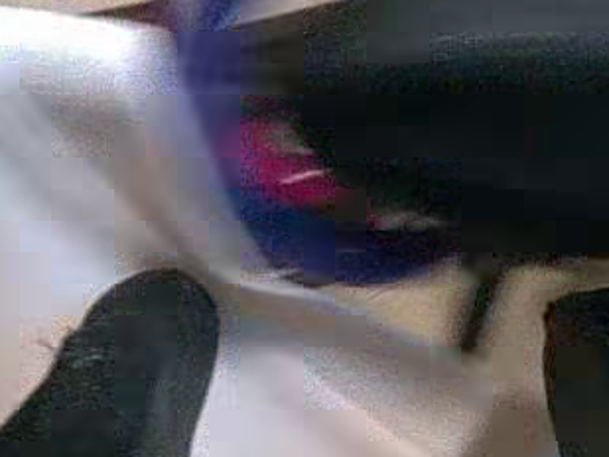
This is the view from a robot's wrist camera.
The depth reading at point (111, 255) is 10.1 centimetres.
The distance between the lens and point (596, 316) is 8.7 centimetres.
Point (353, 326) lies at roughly 10.3 centimetres from the camera.
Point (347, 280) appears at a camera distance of 9.2 centimetres.
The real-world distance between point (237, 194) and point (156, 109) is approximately 1.3 centimetres.
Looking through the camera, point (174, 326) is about 8.5 centimetres away.
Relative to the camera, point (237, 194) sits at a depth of 8.9 centimetres.
